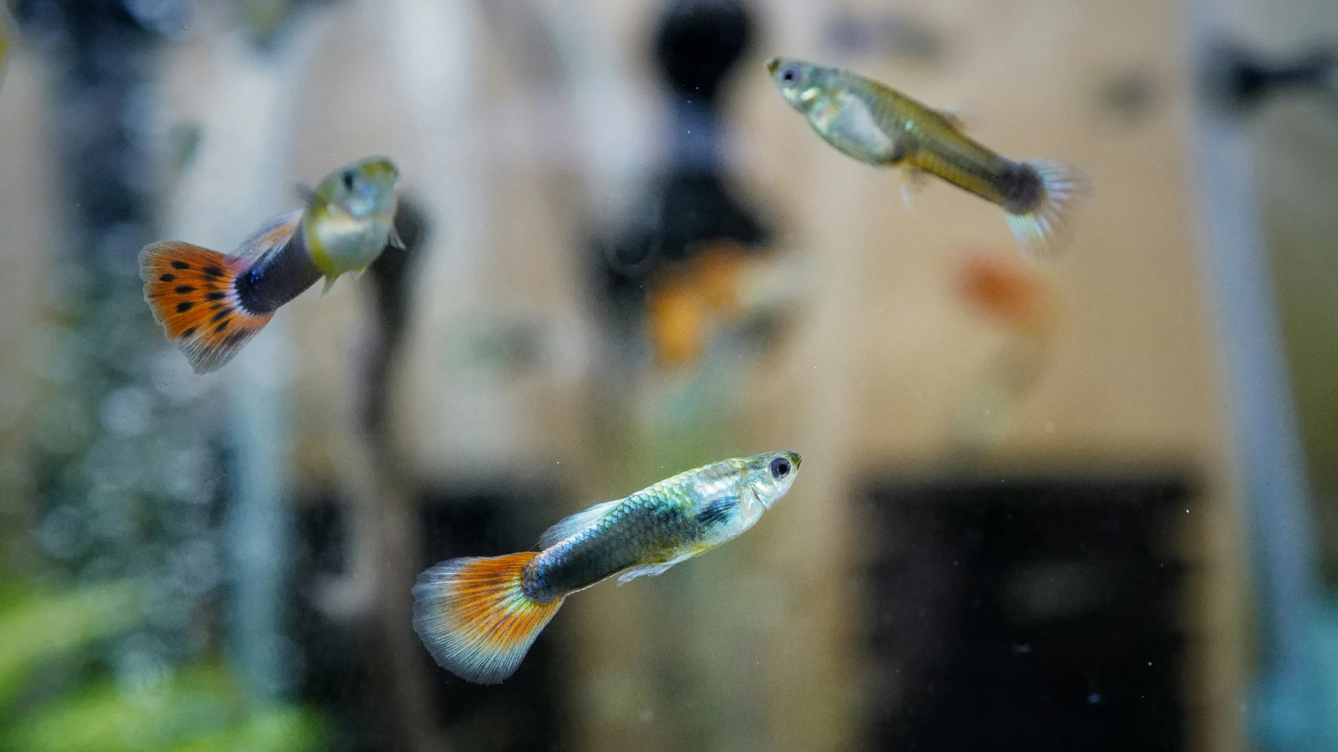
1. How far is the guppy fish near column 585, row 556 from where the picture was taken, in cm?
approx. 9 cm
2. Estimate the distance from the camera to the surface at column 691, row 495. (Unit: cm)
approx. 9 cm
3. How far back from the lens is the surface at column 501, row 635, in cm?
approx. 9 cm
4. does the blurred fish in background near column 931, row 146 exceed 6 cm in distance from the camera
True or false?
true
5. the depth at the surface at column 717, row 513, in cm?
approx. 10 cm
6. Give me the depth of the surface at column 695, row 503. (Unit: cm)
approx. 9 cm
7. Between the guppy fish near column 585, row 556 and the surface at column 691, row 495, how far is it, in cm?
approx. 1 cm
8. what's the real distance the surface at column 717, row 513 to the blurred fish in background near column 931, row 146
(Unit: cm)
approx. 4 cm
